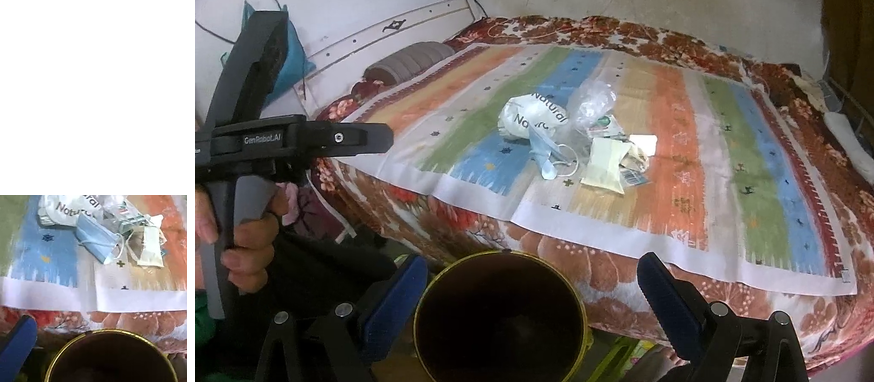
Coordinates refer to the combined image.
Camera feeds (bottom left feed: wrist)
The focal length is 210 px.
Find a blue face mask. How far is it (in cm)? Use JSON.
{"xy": [97, 239], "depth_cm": 37.2}
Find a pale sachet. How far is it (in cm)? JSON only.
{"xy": [150, 248], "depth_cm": 39.7}
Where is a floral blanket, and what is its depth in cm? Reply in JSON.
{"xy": [153, 328], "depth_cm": 39.1}
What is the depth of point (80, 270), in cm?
36.8
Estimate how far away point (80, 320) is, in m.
0.34
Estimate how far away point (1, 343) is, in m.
0.08
